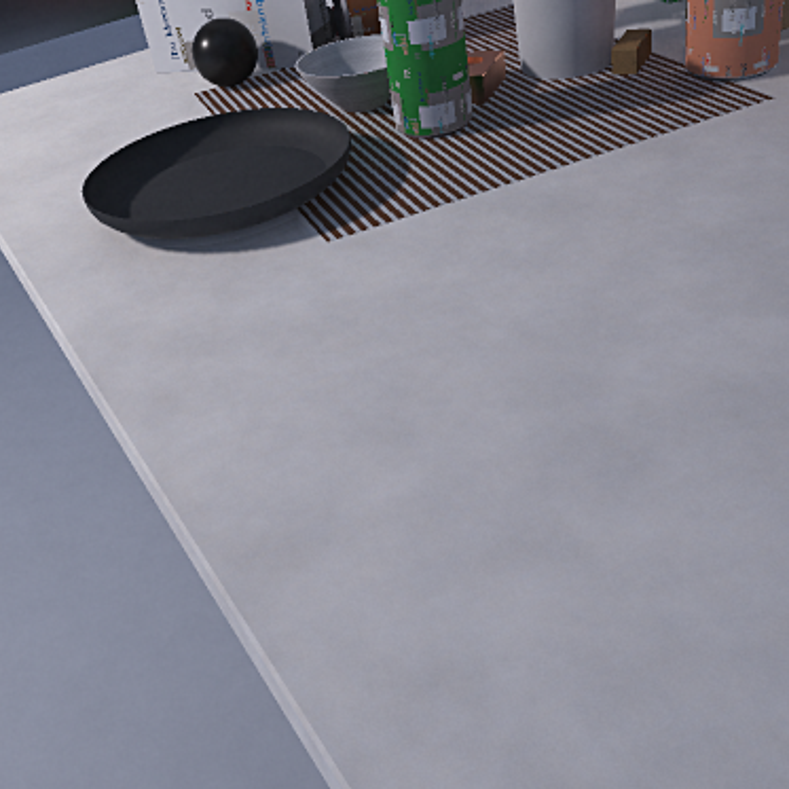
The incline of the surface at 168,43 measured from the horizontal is 90°.
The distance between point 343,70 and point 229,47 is 12.7 cm.
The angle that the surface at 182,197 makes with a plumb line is 90°.
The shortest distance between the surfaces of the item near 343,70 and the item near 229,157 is 3.5 cm.
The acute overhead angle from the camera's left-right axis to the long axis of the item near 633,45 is 66°.
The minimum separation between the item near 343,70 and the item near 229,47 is 9.5 cm.
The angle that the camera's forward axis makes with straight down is 55°.
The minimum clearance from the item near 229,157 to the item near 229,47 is 13.9 cm.
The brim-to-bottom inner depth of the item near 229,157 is 2.5 cm.
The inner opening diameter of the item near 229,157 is 21.3 cm.
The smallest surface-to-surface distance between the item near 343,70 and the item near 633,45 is 16.9 cm.
